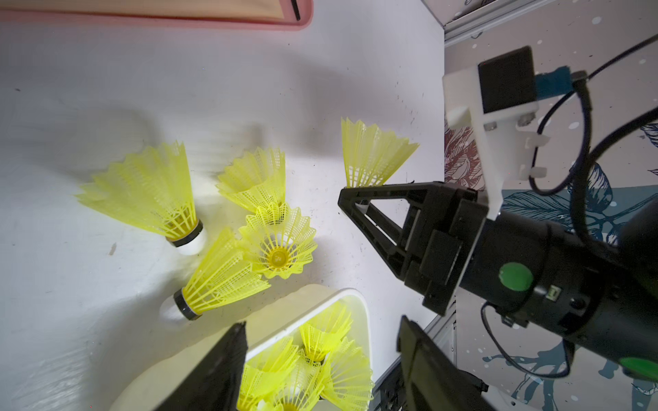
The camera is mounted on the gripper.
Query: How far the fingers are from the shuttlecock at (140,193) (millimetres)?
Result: 130
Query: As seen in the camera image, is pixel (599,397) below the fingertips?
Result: yes
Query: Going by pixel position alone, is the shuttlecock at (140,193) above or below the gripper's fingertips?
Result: above
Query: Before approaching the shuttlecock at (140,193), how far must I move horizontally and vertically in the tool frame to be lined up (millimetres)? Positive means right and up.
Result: [-110, 30]
